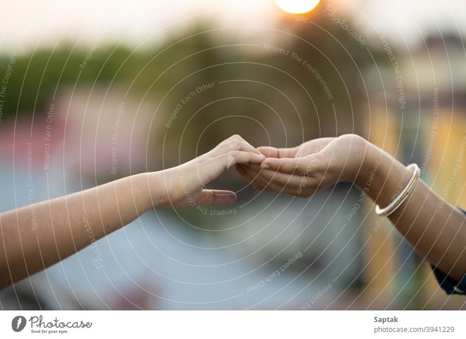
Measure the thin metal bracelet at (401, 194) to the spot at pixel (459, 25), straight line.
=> 26.8 cm
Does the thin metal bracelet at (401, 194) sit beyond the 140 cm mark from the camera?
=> no
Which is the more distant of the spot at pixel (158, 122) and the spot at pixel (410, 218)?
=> the spot at pixel (158, 122)
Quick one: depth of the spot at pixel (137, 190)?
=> 65.2 cm
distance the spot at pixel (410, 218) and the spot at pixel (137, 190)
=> 29.0 cm
